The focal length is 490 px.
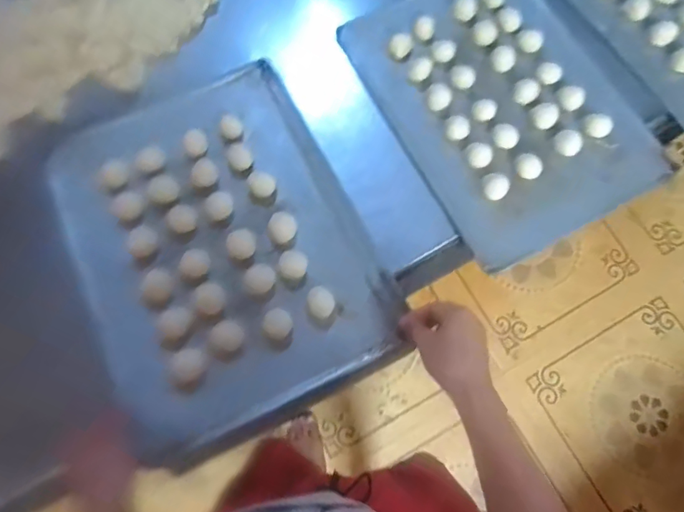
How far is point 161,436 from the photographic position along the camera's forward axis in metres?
0.571

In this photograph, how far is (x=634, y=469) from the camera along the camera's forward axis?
1412 mm

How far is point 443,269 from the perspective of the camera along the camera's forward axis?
68.5 cm

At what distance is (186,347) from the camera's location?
1.923 feet

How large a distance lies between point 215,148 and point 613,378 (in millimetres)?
1365

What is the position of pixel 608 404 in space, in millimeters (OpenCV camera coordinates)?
(771, 431, 1455)

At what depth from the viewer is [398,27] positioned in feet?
2.490

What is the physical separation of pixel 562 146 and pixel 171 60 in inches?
23.72

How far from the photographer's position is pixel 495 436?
0.471m

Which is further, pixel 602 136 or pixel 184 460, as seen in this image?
pixel 602 136

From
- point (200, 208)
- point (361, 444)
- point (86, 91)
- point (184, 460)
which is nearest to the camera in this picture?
point (184, 460)

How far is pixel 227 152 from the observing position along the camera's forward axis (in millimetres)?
653

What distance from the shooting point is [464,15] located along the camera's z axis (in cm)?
75.0

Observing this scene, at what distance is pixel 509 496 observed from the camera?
443 millimetres

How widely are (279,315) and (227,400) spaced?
0.374ft

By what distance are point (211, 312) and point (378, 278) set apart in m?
0.217

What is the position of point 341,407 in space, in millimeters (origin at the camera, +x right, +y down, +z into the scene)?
(-3, 435, 1421)

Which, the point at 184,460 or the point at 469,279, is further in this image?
the point at 469,279

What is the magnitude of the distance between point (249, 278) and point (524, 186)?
408mm

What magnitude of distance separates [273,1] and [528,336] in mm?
1173

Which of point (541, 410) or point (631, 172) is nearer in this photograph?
point (631, 172)

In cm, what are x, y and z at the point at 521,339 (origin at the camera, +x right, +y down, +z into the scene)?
(53.4, 24.9, 148.1)

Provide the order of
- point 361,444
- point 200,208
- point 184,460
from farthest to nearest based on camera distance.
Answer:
point 361,444
point 200,208
point 184,460
